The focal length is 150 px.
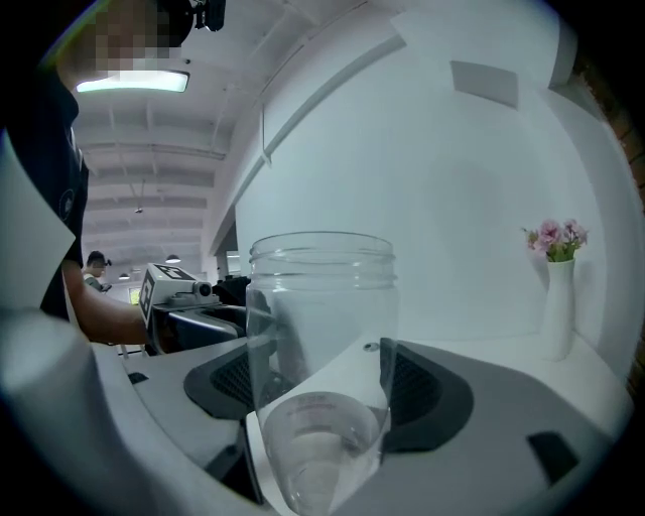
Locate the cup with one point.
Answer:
(320,373)

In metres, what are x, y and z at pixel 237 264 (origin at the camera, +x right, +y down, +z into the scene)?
(-3.177, 0.216, 5.148)

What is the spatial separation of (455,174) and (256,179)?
155.4 cm

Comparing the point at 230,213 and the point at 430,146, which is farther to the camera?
the point at 230,213

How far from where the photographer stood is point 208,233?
3.803 m

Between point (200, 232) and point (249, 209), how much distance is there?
5.183 m

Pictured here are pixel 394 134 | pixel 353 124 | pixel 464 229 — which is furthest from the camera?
pixel 353 124

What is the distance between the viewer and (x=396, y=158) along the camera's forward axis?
1.592ft

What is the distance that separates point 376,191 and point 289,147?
0.803 meters

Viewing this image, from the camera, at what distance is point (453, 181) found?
14.49 inches

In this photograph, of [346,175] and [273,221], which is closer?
[346,175]

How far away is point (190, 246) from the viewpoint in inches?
194.09

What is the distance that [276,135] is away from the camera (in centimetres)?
96.6

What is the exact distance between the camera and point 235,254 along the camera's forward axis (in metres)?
5.112

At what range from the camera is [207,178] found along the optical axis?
9.404ft

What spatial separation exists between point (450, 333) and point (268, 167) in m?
1.574

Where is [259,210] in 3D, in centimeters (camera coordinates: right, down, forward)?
(-58.3, -44.2, 128.5)

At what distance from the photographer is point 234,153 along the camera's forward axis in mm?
1794
